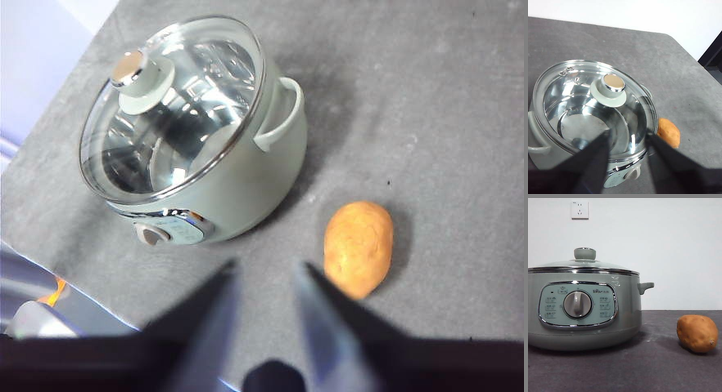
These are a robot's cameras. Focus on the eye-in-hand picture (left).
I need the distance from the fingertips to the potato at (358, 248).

0.201 meters

